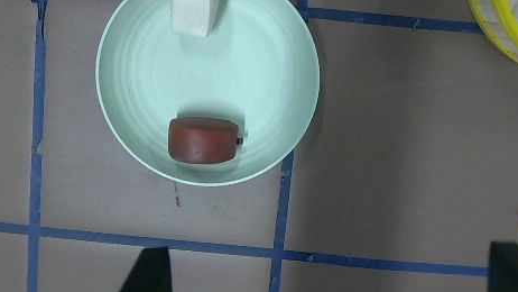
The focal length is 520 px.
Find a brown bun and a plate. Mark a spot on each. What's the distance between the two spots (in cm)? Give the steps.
Brown bun: at (205, 140), depth ≈ 45.9 cm
Plate: at (255, 64), depth ≈ 49.0 cm
Difference in the image plane ≈ 7.9 cm
Depth difference = 49.0 - 45.9 = 3.1 cm
Total distance = sqrt(difference in the image plane^2 + depth difference^2) = sqrt(7.9^2 + 3.1^2) = 8.5 cm
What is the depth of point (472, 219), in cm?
53.1
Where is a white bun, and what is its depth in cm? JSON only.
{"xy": [199, 3], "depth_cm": 44.5}
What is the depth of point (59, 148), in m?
0.51
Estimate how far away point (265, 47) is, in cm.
48.6
